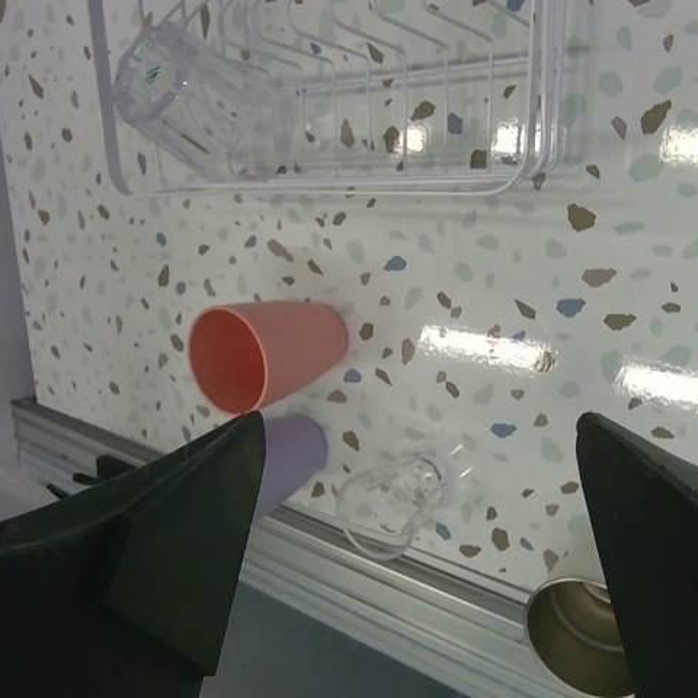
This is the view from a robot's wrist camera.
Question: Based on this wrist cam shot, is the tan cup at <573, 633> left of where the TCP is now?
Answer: nope

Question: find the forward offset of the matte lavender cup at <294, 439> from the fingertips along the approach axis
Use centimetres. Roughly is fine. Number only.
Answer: 17

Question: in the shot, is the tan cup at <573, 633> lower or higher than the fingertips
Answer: lower

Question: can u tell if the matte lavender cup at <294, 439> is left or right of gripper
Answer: left

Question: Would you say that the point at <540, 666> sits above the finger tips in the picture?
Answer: nope

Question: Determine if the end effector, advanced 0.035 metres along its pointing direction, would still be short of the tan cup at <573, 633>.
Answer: nope

